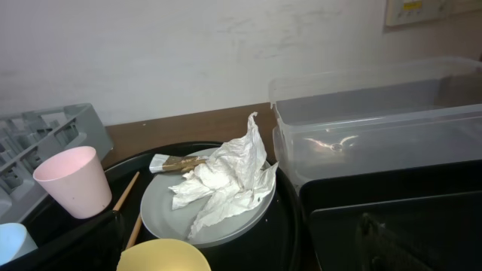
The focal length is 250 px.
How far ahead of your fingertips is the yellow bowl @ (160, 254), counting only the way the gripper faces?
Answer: 9.4 cm
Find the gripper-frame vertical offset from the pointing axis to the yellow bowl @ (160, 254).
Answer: 13.2 cm down
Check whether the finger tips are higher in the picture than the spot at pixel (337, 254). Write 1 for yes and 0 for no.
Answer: 1
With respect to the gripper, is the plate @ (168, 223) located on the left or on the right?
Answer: left
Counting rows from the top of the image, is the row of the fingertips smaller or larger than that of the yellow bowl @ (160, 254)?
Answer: smaller
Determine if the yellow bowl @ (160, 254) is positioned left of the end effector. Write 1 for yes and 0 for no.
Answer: 1
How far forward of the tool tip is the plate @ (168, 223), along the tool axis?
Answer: 17.0 cm
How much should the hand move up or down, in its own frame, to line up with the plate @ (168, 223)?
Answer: 16.6 cm down
